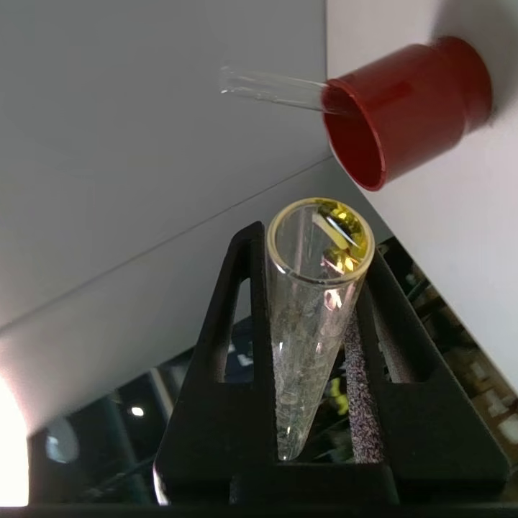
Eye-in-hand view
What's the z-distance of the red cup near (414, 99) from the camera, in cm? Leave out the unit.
28.7

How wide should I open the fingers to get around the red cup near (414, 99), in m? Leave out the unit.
0.073

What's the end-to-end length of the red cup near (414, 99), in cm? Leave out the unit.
11.5

